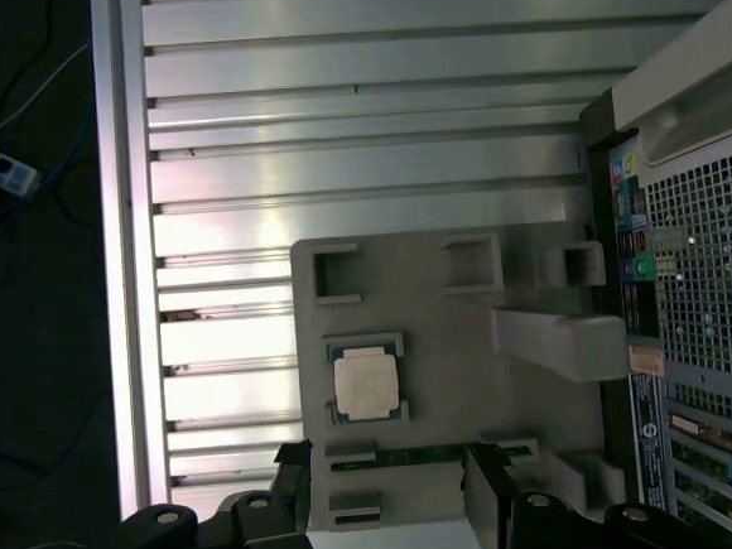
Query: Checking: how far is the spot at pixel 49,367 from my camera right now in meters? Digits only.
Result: 1.134
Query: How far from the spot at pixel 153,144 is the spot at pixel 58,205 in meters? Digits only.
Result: 0.963
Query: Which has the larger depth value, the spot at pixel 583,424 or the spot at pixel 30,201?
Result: spot at pixel 30,201
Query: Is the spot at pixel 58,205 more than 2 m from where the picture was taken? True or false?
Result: False.
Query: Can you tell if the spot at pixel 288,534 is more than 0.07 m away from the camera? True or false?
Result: True.
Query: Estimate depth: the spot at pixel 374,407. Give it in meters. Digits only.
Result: 0.343
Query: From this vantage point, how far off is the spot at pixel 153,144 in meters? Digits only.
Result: 0.363
